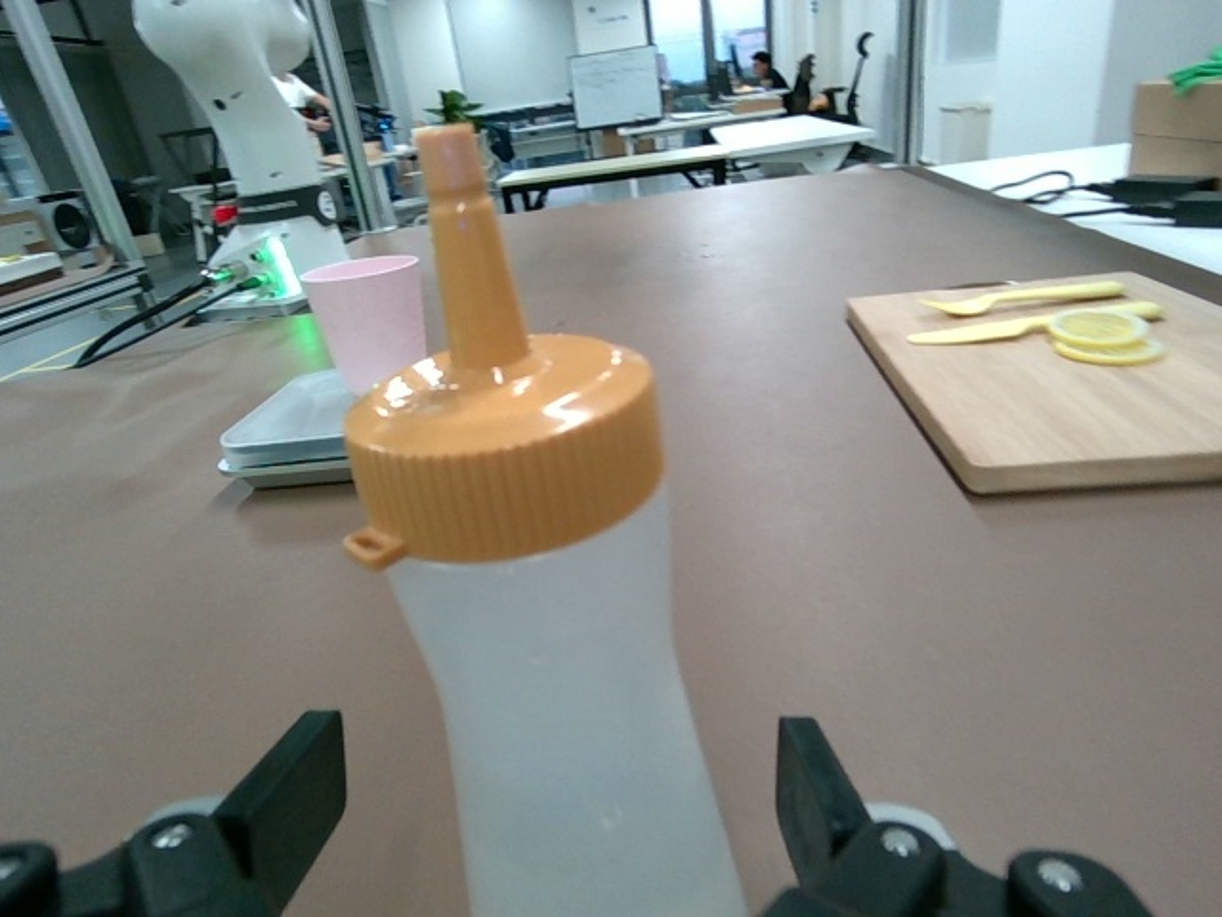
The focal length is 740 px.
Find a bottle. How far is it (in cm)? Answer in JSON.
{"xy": [506, 457], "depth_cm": 10.0}
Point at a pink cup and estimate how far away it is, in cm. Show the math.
Pixel: (367, 300)
Opposite edges: (323, 337), (420, 301)
Size in the image = √((420 − 323)² + (337 − 301)²) = 103 px
Actual size ≈ 6.6 cm
Depth = focal length × actual size / size in the image = 740 × 6.6 / 103 = 47.4 cm
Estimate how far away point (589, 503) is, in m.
0.11
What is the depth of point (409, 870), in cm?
22.2
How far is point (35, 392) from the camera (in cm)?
78.3
